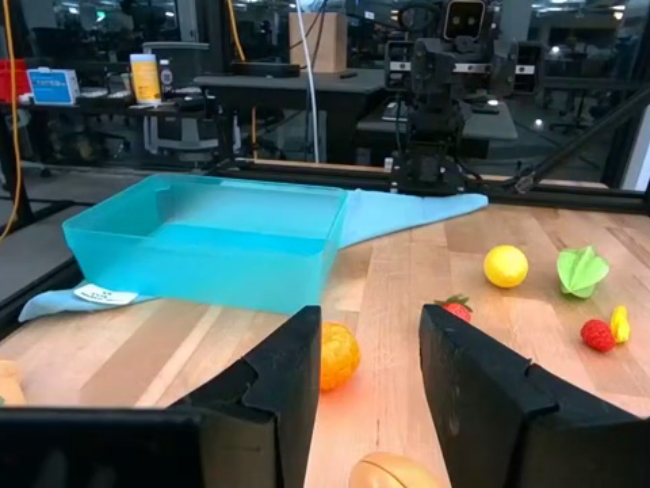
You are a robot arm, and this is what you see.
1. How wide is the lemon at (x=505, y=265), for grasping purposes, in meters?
About 0.042 m across.
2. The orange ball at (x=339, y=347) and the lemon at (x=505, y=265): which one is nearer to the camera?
The orange ball sits closer.
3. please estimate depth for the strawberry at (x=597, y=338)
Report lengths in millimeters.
362 mm or so.
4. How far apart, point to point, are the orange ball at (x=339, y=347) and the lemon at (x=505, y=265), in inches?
~8.9 in
